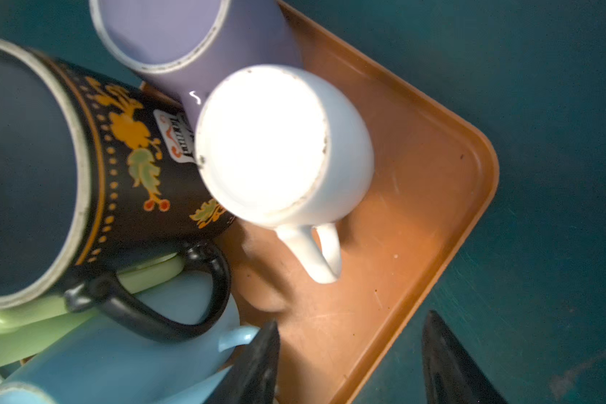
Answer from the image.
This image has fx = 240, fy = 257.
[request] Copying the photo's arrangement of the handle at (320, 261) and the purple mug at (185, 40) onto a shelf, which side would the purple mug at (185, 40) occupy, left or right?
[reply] left
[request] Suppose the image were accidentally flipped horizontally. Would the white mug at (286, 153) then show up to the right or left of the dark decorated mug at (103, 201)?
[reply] left
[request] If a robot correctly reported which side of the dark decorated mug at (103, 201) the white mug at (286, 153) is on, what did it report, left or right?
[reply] right
